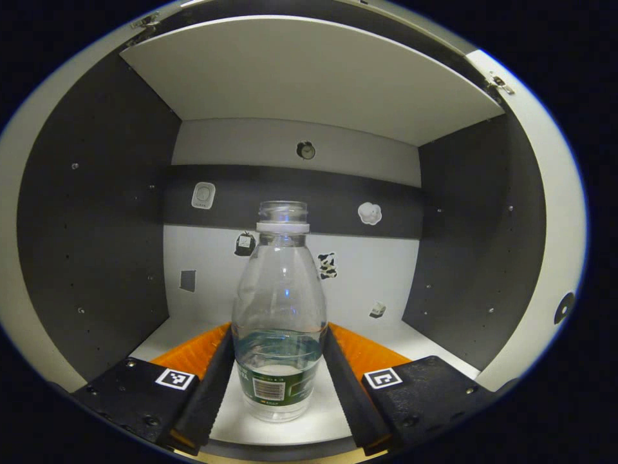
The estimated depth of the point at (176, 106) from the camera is 8.6 inches.
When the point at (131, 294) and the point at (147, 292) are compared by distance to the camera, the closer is the point at (131, 294).
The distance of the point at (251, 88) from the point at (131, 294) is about 14.2 inches.
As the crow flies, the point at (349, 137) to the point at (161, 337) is 20.1 inches.
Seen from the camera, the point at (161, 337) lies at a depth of 8.8 inches.
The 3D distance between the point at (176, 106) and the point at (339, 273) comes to 16.7 inches.
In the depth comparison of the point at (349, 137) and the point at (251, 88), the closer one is the point at (251, 88).
